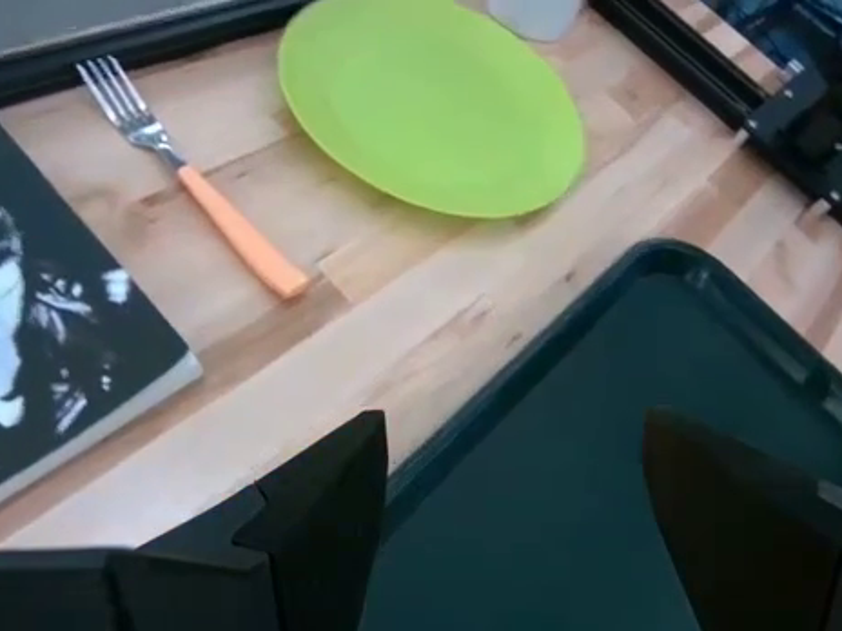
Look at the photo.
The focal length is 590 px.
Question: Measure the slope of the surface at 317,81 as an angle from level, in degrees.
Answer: 20°.

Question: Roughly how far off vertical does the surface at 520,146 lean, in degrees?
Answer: 84°.

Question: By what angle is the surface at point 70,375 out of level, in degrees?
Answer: 11°.

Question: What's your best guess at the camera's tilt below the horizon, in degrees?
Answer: 55°.

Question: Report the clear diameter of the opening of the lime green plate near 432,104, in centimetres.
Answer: 24 cm.

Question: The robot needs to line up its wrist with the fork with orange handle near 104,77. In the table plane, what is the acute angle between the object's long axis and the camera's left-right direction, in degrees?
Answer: 47°.

